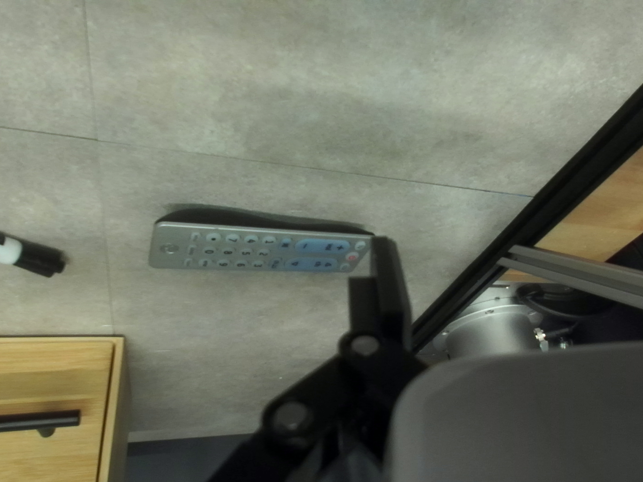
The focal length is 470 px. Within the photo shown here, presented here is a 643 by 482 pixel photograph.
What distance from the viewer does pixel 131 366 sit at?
20.38 inches

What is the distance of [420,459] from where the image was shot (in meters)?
0.070

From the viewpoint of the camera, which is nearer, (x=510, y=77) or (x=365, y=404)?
(x=365, y=404)

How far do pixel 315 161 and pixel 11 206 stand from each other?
185 mm

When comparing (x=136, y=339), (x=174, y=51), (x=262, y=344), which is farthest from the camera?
(x=262, y=344)

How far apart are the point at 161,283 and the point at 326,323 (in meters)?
0.175

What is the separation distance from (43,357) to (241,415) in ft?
1.142

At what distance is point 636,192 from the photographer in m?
0.373

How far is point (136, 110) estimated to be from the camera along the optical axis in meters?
0.257

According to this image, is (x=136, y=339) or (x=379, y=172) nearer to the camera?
(x=379, y=172)

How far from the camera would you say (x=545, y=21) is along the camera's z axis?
0.783 feet

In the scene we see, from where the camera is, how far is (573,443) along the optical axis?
67 mm

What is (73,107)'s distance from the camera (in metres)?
0.252

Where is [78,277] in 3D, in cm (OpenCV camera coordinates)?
(-18.1, 2.7, 37.3)

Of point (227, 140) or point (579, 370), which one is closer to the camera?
point (579, 370)

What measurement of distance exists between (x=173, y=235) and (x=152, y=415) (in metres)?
0.454

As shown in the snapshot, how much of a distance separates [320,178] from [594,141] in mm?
185

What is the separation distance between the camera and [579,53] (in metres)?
0.257

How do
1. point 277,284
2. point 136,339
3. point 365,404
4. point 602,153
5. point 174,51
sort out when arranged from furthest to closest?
point 136,339 > point 277,284 > point 602,153 > point 174,51 > point 365,404

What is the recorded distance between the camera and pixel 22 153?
27.3cm

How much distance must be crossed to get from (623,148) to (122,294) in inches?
15.12

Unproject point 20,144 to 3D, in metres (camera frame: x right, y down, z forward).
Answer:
(-0.159, -0.051, 0.267)

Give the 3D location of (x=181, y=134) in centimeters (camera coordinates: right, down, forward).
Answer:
(-7.7, -5.9, 27.3)
